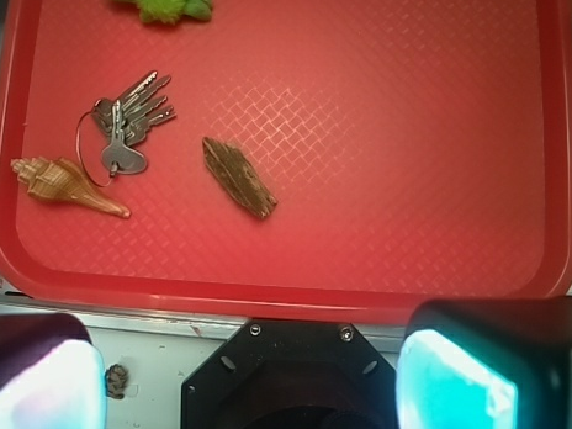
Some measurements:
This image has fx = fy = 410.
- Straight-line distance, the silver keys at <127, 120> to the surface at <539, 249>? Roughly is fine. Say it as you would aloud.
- Three hundred nine millimetres.
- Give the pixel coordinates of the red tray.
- <417, 75>
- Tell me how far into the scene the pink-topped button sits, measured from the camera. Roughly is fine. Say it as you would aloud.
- Can't see any pink-topped button.
